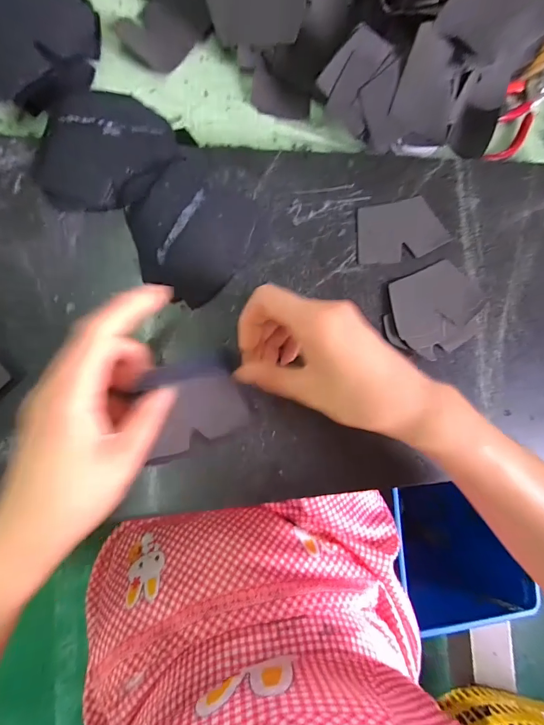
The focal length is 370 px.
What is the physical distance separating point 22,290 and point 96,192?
0.09 meters

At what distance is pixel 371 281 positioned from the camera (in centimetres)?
32.8

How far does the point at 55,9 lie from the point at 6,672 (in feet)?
4.02

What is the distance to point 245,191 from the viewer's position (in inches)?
12.28

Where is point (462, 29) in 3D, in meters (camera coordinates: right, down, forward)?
(0.167, -0.292, 0.325)

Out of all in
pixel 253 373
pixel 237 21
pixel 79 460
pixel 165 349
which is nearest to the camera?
pixel 79 460

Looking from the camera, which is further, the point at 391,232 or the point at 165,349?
the point at 391,232

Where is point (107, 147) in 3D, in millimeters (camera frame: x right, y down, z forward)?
(-126, -165, 284)

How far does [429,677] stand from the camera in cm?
110.4

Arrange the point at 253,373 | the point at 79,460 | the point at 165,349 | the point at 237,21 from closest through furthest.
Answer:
the point at 79,460, the point at 253,373, the point at 165,349, the point at 237,21

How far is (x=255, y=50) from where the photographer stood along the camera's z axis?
33.4 centimetres

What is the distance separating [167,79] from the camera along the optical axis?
33.6cm

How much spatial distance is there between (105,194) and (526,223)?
383 millimetres

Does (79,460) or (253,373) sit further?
(253,373)

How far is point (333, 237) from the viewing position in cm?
32.5

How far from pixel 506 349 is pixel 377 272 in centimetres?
14.5

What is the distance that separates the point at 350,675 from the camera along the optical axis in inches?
10.00

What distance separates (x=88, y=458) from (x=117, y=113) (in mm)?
264

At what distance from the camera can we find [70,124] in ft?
0.92

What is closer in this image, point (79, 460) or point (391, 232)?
point (79, 460)

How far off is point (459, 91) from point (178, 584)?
1.687ft

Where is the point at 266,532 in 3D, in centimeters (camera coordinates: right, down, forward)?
(-0.5, 17.1, 37.3)

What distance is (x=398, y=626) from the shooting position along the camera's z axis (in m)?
0.39
